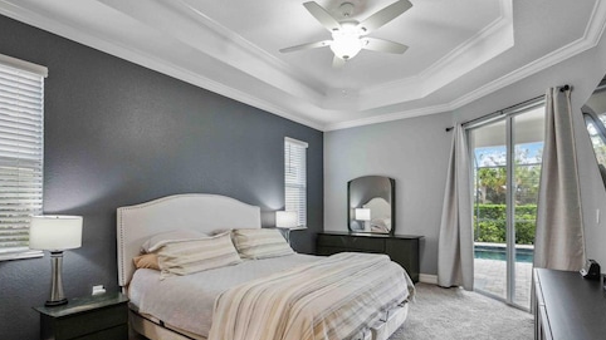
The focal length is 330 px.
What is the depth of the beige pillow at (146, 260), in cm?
307.4
